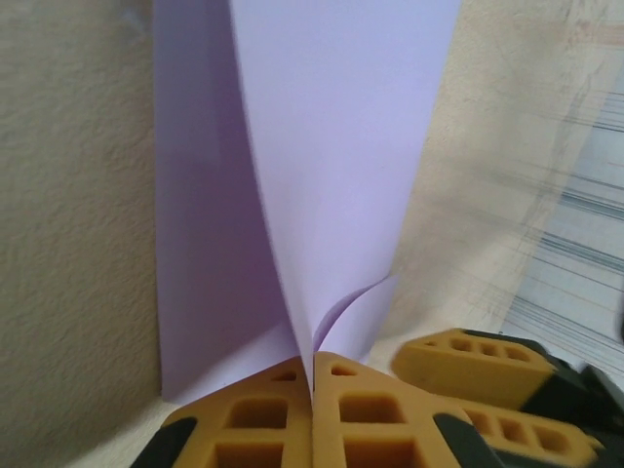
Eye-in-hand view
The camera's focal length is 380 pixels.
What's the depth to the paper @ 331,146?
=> about 9.5 centimeters
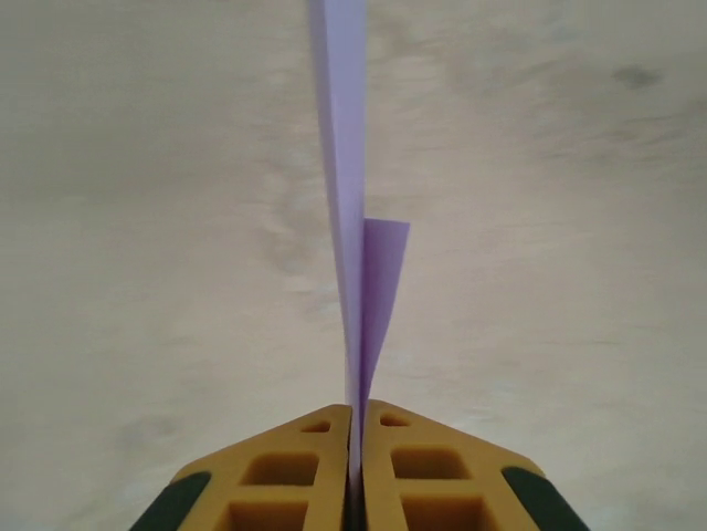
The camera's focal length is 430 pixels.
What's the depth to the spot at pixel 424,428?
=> about 7.7 centimeters
